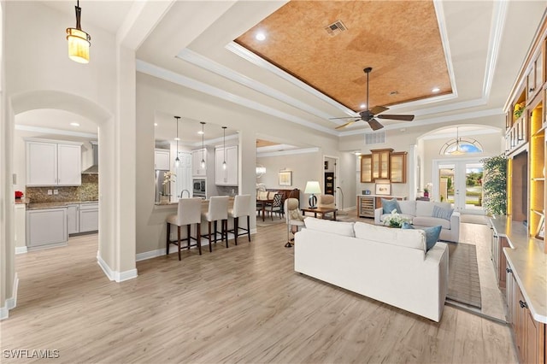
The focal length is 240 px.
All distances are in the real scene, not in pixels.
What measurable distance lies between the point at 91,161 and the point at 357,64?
7.02 m

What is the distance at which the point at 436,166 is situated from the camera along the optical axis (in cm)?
1035

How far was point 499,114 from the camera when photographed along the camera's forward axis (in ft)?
19.8

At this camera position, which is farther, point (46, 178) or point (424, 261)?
point (46, 178)

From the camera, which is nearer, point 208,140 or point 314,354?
point 314,354

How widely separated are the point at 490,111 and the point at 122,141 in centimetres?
836

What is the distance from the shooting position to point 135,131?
3.59 m

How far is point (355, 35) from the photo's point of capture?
3297 mm

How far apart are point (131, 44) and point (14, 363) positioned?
142 inches

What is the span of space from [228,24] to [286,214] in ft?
11.7

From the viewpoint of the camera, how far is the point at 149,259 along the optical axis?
163 inches

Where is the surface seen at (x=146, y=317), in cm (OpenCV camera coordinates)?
(-132, 141, 245)

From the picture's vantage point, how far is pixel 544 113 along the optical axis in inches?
84.3

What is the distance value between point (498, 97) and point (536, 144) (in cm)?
377

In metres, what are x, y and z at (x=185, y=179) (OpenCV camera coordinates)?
(-3.29, -0.11, 8.76)

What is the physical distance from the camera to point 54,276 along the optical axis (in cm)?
344

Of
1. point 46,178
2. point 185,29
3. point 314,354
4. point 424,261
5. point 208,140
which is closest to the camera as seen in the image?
point 314,354

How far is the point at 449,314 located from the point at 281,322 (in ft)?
5.97

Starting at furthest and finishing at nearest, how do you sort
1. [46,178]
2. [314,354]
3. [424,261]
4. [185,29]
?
[46,178] > [185,29] > [424,261] > [314,354]

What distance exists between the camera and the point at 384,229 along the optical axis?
2764mm

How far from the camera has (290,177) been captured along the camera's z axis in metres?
10.7

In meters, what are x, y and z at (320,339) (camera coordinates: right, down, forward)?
(0.42, 1.42, 2.12)

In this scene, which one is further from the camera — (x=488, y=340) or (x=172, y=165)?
(x=172, y=165)
